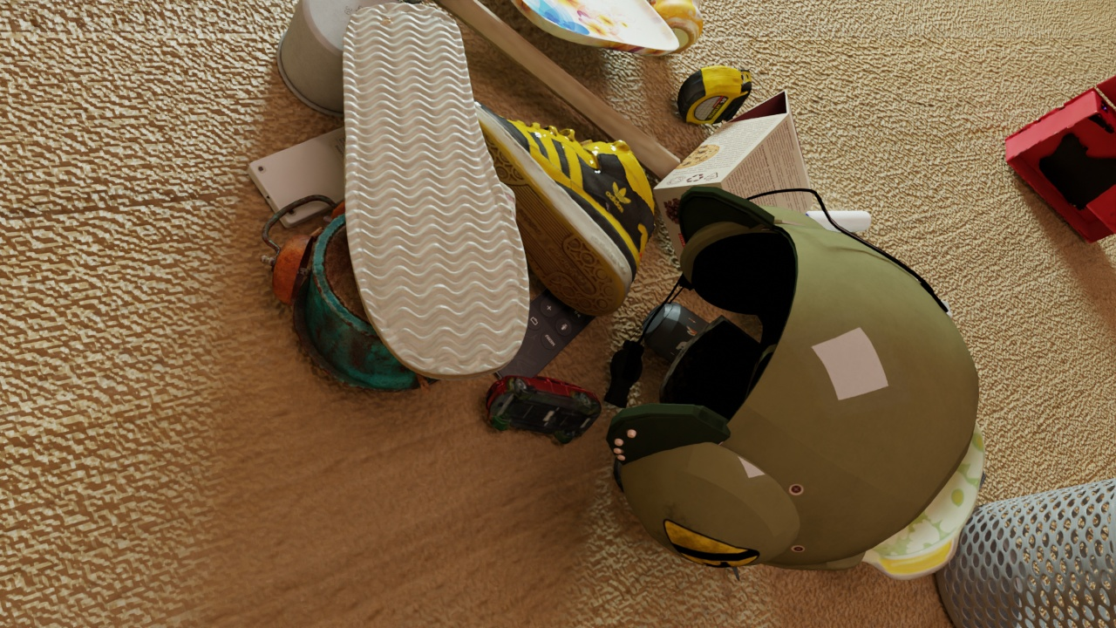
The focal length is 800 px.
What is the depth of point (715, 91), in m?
0.778
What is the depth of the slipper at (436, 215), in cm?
51.1
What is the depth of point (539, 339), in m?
0.638
